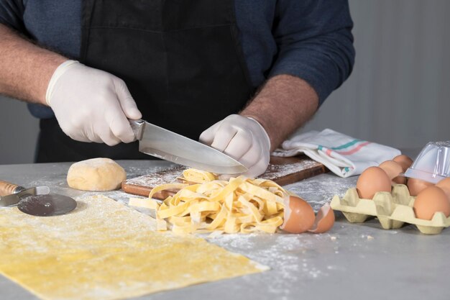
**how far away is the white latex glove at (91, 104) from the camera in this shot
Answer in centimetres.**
About 194.7 centimetres.

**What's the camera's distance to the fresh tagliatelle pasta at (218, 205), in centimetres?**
I'd say 168.3 centimetres.

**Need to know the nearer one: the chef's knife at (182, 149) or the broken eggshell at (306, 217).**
Looks like the broken eggshell.

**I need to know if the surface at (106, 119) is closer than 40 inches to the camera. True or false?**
false

